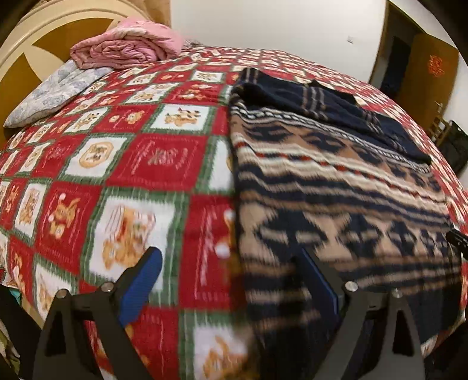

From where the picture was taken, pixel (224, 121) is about 9.3 in away.
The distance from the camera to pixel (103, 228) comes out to 5.0 in.
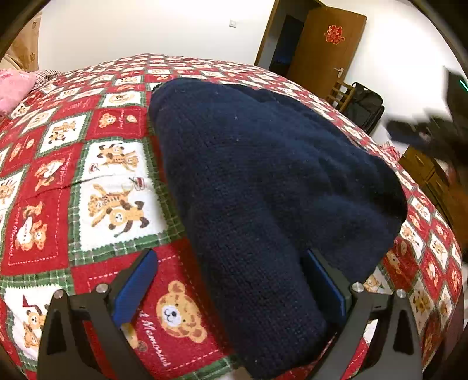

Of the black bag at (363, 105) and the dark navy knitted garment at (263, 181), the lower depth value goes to the dark navy knitted garment.
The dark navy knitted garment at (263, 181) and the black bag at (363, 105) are 88.2 in apart.
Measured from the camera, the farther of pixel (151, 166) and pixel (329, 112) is pixel (329, 112).
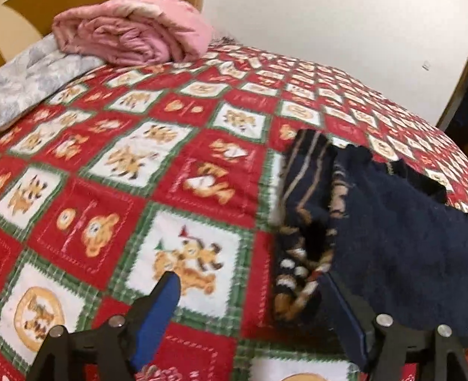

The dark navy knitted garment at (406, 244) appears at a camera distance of 7.3 in.
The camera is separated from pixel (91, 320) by 4.4 in.
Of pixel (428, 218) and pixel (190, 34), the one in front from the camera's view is pixel (428, 218).
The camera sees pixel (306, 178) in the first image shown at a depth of 6.3 in.
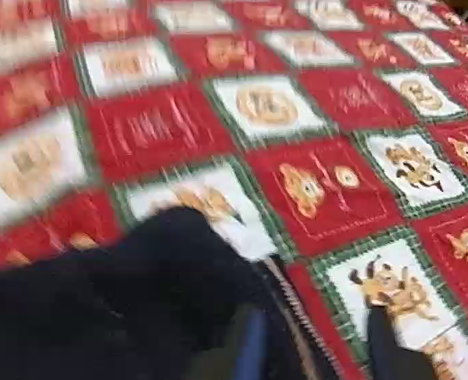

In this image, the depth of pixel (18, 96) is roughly 12.8 in.
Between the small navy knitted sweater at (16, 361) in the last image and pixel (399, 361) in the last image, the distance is 5.7 in.
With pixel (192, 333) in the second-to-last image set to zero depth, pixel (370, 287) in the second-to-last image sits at 0.9 in.
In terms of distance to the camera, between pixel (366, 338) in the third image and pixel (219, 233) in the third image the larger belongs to pixel (219, 233) in the third image.
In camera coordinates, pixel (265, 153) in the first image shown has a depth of 7.1 in.
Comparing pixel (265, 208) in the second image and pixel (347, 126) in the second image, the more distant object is pixel (347, 126) in the second image.
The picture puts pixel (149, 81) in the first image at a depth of 15.2 in.
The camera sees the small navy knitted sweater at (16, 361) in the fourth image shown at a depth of 5.7 in.
